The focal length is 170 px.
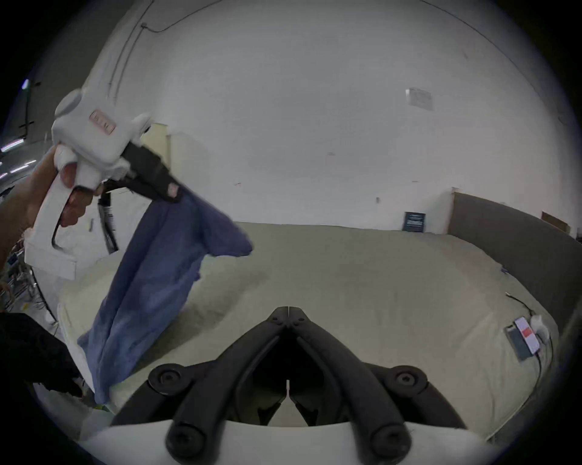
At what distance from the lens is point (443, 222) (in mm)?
966

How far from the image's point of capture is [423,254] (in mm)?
638

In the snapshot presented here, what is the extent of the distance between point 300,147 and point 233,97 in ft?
2.192

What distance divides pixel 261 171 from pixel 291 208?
33.5 cm

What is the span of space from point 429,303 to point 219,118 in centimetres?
157.8

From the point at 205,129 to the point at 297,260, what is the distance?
1.234 m

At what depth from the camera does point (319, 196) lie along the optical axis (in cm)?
110.5

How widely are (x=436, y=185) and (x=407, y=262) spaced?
2.609 feet

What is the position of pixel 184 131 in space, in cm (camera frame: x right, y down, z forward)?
(-91.3, -87.0, 112.1)

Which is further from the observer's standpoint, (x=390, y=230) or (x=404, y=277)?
(x=390, y=230)

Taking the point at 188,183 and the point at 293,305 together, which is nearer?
the point at 293,305

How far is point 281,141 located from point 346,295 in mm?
1002

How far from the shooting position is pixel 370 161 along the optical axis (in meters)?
0.970

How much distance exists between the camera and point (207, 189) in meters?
1.243

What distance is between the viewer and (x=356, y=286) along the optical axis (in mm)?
474

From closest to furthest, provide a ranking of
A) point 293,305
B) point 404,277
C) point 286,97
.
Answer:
point 293,305
point 404,277
point 286,97

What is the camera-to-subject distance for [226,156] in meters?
1.133

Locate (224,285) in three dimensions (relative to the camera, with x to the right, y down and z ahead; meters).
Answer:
(-0.201, 0.157, 0.479)

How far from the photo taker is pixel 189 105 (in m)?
1.039

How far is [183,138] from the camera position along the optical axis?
114.3 centimetres

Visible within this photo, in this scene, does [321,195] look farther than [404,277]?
Yes

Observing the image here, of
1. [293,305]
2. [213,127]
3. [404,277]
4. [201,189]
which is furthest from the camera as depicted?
[201,189]

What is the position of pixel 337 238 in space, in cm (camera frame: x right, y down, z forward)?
(24.4, 2.8, 87.8)
